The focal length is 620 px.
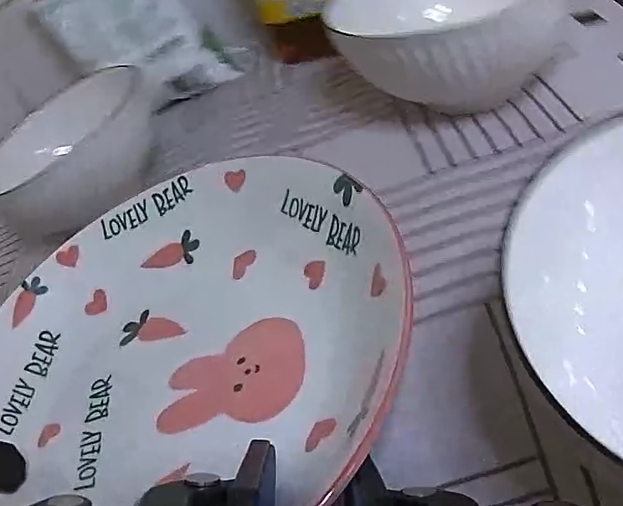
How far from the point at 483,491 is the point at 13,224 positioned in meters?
0.281

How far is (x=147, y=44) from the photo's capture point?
378 mm

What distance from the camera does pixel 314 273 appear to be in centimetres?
19.5

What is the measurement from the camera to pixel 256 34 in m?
0.441

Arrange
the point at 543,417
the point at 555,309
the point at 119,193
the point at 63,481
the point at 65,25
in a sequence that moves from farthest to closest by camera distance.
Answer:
1. the point at 65,25
2. the point at 119,193
3. the point at 63,481
4. the point at 543,417
5. the point at 555,309

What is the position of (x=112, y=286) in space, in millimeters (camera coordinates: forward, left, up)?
(234, 77, -12)

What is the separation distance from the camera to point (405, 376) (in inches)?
7.40

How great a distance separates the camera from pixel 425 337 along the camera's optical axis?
196 mm

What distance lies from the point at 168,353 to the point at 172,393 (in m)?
0.017

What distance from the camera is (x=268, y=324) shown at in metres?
0.197

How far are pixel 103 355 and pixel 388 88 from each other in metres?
0.167

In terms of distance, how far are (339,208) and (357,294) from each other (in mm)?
29

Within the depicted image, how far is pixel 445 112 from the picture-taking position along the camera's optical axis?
0.923 ft

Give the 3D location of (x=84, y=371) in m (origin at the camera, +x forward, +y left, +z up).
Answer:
(0.219, 0.085, -0.043)

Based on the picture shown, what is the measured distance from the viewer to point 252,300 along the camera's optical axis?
0.678 feet

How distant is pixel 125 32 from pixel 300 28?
11.2 cm

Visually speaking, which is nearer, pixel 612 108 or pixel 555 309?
pixel 555 309

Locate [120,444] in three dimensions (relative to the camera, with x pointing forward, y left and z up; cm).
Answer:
(18.8, 6.2, -6.1)

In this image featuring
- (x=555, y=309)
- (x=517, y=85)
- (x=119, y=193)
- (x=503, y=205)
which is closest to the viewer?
(x=555, y=309)

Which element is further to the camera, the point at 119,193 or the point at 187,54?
the point at 187,54

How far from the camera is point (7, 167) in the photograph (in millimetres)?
350

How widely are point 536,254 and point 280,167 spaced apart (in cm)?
10.1

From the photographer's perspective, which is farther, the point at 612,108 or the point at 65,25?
the point at 65,25
